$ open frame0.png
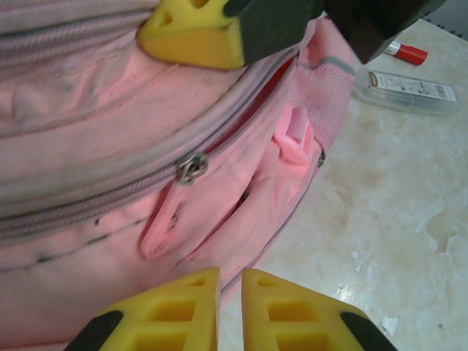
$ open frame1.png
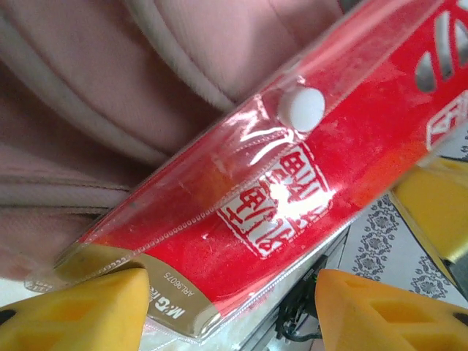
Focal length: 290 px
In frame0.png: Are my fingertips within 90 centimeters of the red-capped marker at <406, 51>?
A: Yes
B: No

A

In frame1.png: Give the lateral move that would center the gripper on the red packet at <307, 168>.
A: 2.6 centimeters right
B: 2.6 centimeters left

A

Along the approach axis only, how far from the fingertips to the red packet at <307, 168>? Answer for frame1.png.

2.2 centimeters

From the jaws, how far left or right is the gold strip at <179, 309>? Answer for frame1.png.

2.0 centimeters left

